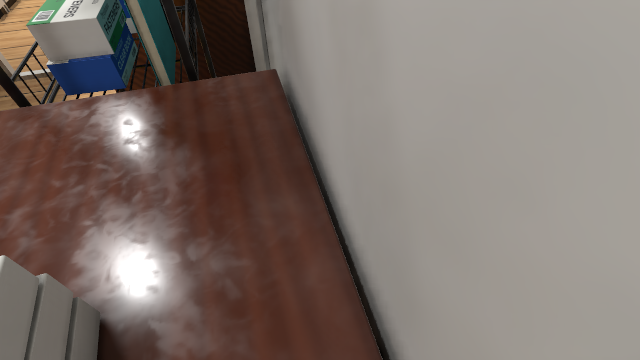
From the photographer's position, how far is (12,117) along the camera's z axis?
1.554ft

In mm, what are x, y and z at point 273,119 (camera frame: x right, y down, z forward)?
(-65, -85, 462)

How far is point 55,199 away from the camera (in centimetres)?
37.0

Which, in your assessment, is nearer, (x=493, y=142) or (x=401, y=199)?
(x=493, y=142)

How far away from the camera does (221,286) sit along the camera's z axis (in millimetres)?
299

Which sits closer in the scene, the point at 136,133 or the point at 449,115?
the point at 449,115

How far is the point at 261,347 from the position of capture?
0.866ft

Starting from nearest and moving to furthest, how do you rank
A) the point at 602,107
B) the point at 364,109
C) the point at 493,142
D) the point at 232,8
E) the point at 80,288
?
1. the point at 602,107
2. the point at 493,142
3. the point at 364,109
4. the point at 80,288
5. the point at 232,8

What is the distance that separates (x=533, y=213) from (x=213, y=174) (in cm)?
35.4

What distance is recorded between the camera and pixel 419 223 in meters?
0.167

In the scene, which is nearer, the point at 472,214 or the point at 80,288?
the point at 472,214

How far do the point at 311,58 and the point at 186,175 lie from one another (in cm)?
20.1

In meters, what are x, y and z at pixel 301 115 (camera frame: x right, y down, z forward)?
(-0.026, -0.091, 0.464)

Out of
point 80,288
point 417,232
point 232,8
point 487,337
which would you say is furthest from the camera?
point 232,8

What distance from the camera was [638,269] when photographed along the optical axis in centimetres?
6.9

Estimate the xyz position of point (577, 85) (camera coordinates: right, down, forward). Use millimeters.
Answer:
(57, -21, 73)

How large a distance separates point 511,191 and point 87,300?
1.126ft

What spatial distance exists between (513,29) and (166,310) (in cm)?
31.1

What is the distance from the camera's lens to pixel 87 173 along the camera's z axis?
39.7cm

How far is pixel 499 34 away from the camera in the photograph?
92 mm

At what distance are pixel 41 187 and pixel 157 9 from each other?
37.9 cm

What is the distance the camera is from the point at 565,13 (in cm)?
7.2

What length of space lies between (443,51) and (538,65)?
0.041 meters
